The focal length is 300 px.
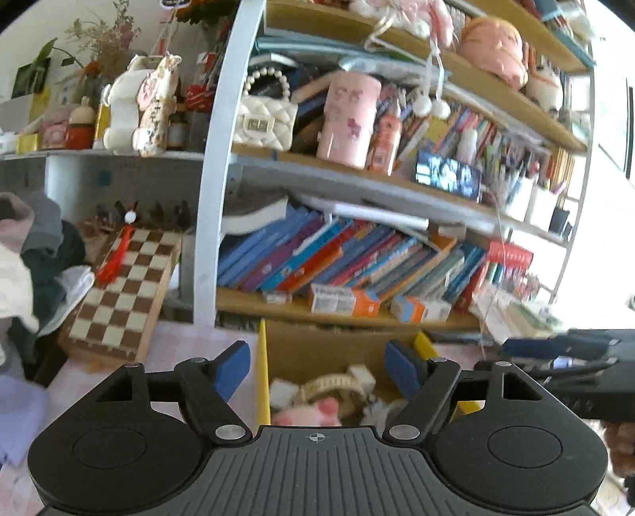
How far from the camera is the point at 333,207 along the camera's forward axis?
1.469ft

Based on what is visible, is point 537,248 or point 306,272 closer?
point 306,272

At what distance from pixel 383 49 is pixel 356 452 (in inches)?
22.23

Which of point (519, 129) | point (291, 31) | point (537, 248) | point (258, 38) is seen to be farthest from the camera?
point (537, 248)

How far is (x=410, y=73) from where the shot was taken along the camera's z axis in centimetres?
44.0

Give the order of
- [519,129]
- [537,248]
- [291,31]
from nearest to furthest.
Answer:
[291,31] < [519,129] < [537,248]

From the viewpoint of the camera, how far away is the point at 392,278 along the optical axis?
656mm

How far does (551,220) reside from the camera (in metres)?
0.615

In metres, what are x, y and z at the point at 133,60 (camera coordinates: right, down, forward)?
(-0.296, -0.341, 0.310)

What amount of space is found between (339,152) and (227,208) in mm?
244

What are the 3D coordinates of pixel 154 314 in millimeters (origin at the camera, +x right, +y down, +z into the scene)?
(-257, 65, 413)

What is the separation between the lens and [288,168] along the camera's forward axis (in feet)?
1.857

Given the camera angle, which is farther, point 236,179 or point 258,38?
point 236,179

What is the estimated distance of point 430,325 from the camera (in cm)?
63.4

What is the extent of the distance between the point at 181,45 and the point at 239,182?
0.395 metres

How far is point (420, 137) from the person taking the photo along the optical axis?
1.798 ft

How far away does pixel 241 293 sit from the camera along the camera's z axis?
23.13 inches

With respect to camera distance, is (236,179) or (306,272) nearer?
(306,272)

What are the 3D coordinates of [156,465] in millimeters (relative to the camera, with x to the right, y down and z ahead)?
(-33, 39, 44)

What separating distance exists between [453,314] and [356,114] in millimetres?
531

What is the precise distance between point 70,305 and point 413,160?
666mm

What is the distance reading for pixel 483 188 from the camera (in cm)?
54.2

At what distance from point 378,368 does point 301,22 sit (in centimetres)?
63.1
